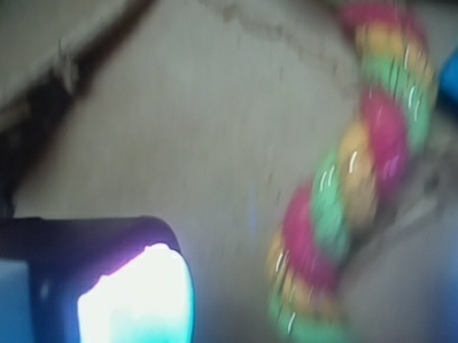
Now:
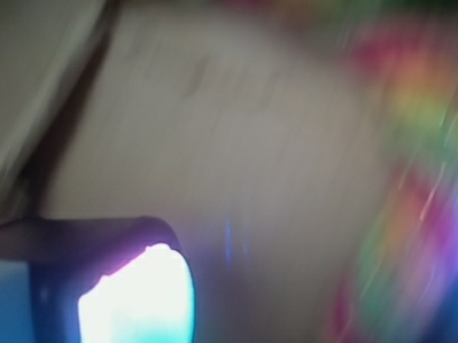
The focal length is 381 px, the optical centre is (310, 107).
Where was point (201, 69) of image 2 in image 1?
[236, 12]
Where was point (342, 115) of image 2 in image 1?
[335, 68]
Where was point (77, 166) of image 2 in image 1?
[119, 64]
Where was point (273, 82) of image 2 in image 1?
[289, 33]
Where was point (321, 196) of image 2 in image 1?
[304, 127]
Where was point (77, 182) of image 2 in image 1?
[115, 77]
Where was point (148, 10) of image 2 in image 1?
out of view
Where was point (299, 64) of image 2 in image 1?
[311, 24]
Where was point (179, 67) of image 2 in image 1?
[220, 7]
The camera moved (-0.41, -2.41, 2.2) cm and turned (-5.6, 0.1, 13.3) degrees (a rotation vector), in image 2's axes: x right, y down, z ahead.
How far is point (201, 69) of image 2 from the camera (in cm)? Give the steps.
Match in image 1: (236, 12)
Lens distortion: small
With the camera's turn undone = (236, 12) rotated by (5.6, -0.1, -13.3) degrees = (208, -8)
Parallax in y = -8 - 69 = -77 px
Pixels from centre = -8 - 107 = -115 px
Depth = (focal length * move down - pixels from centre * move ahead) / parallax = (381 * (-2.41) - (-115) * 2.2) / (-77) = (-918.21 - (-253)) / (-77) = -665.21 / (-77) = 8.6 cm
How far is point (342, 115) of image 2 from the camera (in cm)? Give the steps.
Match in image 1: (335, 68)
Lens distortion: small
With the camera's turn undone = (335, 68) rotated by (5.6, -0.1, -13.3) degrees = (321, 25)
Parallax in y = 25 - 115 = -90 px
Pixels from centre = 25 - 107 = -82 px
Depth = (focal length * move down - pixels from centre * move ahead) / parallax = (381 * (-2.41) - (-82) * 2.2) / (-90) = (-918.21 - (-180.4)) / (-90) = -737.81 / (-90) = 8.2 cm
